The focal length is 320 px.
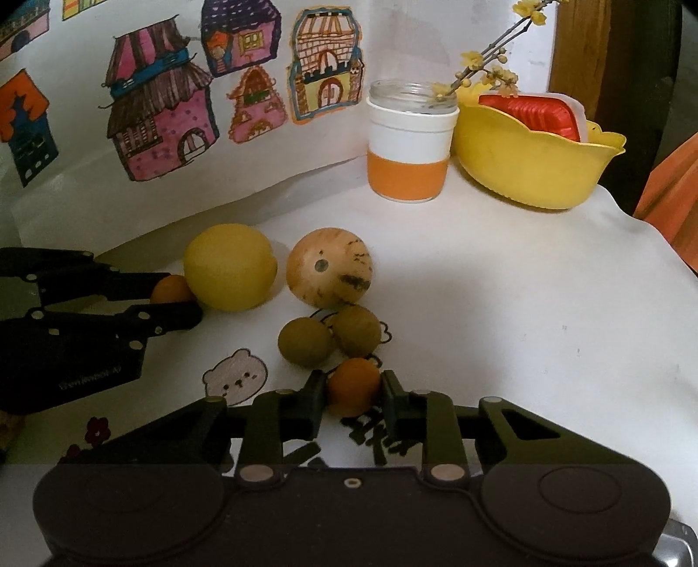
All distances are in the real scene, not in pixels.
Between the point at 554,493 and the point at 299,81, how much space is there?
28.2 centimetres

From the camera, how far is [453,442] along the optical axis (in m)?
0.069

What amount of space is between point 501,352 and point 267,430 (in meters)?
0.162

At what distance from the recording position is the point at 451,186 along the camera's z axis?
32.8 centimetres

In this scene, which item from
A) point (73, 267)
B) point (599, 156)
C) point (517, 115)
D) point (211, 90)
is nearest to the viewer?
point (73, 267)

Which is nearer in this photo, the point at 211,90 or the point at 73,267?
the point at 73,267

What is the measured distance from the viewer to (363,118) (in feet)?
0.924

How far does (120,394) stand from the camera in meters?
0.163

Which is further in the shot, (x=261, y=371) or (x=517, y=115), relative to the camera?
(x=517, y=115)

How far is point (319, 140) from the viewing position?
267mm

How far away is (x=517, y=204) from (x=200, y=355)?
33.0 centimetres

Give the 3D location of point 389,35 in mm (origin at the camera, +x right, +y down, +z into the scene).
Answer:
(37, -252, 233)

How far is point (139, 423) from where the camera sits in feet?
0.494

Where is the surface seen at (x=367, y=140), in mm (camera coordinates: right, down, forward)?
(16, -163, 304)

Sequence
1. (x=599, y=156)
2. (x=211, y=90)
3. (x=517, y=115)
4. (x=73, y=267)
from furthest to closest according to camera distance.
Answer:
(x=517, y=115) > (x=599, y=156) > (x=211, y=90) > (x=73, y=267)

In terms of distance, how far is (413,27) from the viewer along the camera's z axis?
23.9 cm

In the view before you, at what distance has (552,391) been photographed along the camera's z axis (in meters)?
0.166

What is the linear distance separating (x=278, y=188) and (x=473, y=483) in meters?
0.278

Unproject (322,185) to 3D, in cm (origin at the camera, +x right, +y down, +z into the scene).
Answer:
(-2.8, -11.2, 30.2)

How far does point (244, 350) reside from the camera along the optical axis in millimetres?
190

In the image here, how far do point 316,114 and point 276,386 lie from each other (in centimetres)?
21.9

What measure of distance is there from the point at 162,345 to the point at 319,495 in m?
0.185
